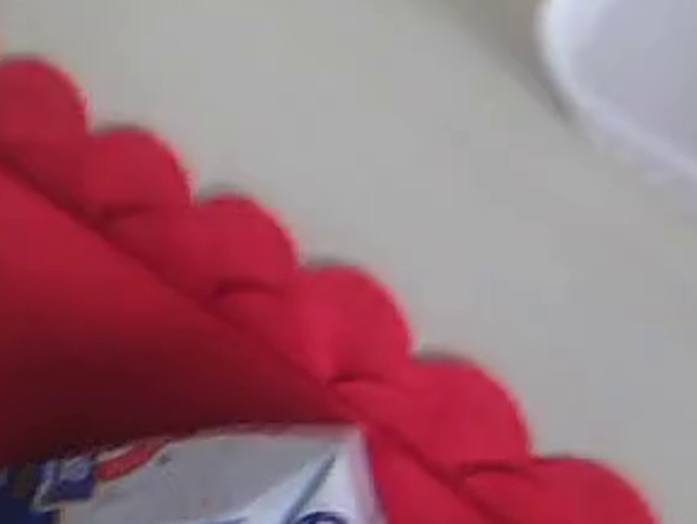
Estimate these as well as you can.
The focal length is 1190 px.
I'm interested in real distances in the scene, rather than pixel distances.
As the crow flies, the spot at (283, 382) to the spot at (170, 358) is 29 millimeters.
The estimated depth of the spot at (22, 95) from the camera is 314 millimeters.
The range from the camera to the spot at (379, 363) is 302 millimeters.
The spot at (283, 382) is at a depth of 301 millimeters.
